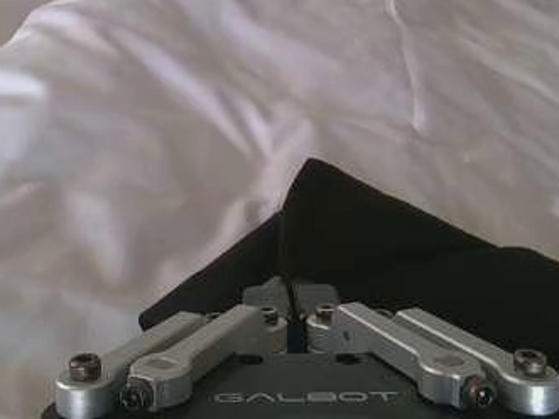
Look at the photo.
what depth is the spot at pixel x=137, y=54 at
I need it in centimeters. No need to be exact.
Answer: I'd estimate 43 centimetres.
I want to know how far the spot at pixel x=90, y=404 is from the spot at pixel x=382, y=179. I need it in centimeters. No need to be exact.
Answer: It comes to 29 centimetres.
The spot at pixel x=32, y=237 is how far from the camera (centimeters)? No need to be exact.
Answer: That's 27 centimetres.
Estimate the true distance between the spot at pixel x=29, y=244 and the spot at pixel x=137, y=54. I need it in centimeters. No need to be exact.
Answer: Around 20 centimetres, point to point.
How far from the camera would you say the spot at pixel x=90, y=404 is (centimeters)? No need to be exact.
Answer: Around 12 centimetres.
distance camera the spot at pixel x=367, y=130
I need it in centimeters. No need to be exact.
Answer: Approximately 43 centimetres.
